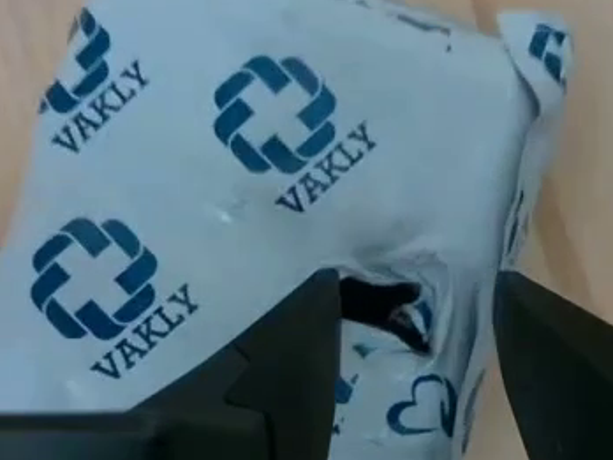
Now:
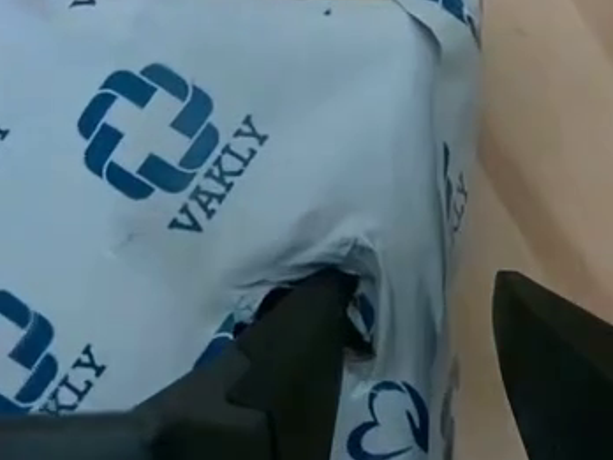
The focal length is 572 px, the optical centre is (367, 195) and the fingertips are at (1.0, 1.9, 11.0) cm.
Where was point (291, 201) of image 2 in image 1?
[383, 206]
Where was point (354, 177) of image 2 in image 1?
[441, 199]
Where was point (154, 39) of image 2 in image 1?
[297, 35]
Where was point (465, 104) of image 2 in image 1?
[543, 159]
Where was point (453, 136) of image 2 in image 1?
[529, 185]
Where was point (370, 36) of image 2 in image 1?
[481, 80]
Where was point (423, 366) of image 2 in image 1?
[462, 363]
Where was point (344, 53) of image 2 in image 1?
[457, 90]
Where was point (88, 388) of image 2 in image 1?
[180, 321]
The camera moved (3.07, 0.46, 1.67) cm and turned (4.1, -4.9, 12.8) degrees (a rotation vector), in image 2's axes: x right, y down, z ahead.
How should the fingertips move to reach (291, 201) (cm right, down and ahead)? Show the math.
Match in image 1: (383, 206)
Lens distortion: small
Without the rotation = (383, 206) rotated by (-4.1, 4.9, -12.8) degrees = (439, 238)
Parallax in x = 439 - 291 = 148 px
Pixels from centre = 439 - 367 = 72 px
Depth = (focal length * move right - pixels from centre * move ahead) / parallax = (572 * 3.07 - 72 * 1.67) / 148 = (1756.04 - 120.24) / 148 = 1635.8 / 148 = 11.1 cm
Right of the camera = (x - centre x) * depth / focal length = (291 - 367) * 11.1 / 572 = -1.5 cm
Down from the camera = (y - centre y) * depth / focal length = (201 - 195) * 11.1 / 572 = 0.1 cm
Offset = (right, down, depth) - fingertips = (-1.5, 0.1, 11.1) - (1.0, 1.9, 11.0) = (-2.5, -1.8, 0.1) cm
Between the fingers? maybe
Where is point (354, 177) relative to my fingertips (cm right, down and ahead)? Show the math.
Match in image 1: (441, 199)
Lens distortion: small
Without the rotation = (441, 199) rotated by (-4.1, 4.9, -12.8) degrees = (495, 218)
Parallax in x = 495 - 354 = 141 px
Pixels from centre = 495 - 367 = 128 px
Depth = (focal length * move right - pixels from centre * move ahead) / parallax = (572 * 3.07 - 128 * 1.67) / 141 = (1756.04 - 213.76) / 141 = 1542.28 / 141 = 10.9 cm
Right of the camera = (x - centre x) * depth / focal length = (354 - 367) * 10.9 / 572 = -0.2 cm
Down from the camera = (y - centre y) * depth / focal length = (177 - 195) * 10.9 / 572 = -0.3 cm
Offset = (right, down, depth) - fingertips = (-0.2, -0.3, 10.9) - (1.0, 1.9, 11.0) = (-1.2, -2.2, -0.1) cm
Between the fingers? no
